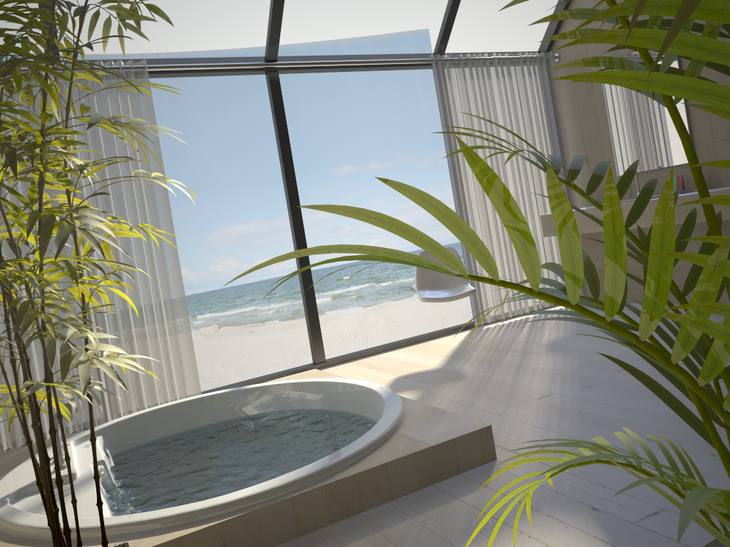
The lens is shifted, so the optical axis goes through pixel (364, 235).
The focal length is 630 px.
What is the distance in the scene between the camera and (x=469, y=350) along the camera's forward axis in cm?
411

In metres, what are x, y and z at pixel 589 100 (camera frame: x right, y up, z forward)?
(1.80, 1.09, 5.08)

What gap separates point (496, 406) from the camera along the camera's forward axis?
2839 mm

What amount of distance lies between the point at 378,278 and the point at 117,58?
301 inches

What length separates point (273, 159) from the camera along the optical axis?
1472 cm

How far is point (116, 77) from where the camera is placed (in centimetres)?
375

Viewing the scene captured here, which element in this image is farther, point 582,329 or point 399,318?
point 399,318

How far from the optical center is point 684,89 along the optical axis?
1.55 feet

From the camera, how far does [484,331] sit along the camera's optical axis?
4662 mm

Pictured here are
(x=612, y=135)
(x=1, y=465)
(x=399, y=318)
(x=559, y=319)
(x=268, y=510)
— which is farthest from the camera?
(x=399, y=318)

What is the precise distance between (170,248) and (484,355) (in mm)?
2022

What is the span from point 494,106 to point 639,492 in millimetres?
3600

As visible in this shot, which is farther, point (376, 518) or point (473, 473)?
point (473, 473)

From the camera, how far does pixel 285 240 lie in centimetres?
1473

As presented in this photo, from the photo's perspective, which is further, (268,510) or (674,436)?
(674,436)

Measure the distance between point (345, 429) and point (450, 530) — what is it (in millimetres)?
1075

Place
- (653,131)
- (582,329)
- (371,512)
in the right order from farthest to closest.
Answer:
(653,131) > (582,329) > (371,512)

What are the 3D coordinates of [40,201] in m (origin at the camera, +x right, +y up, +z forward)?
(-0.68, 0.07, 1.33)

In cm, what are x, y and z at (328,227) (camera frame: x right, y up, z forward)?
(-87, 19, 1498)

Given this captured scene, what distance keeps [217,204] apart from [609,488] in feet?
43.2

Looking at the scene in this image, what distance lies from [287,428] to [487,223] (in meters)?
2.50

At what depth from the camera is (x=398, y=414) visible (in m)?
2.43

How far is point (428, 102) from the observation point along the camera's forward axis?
15435mm
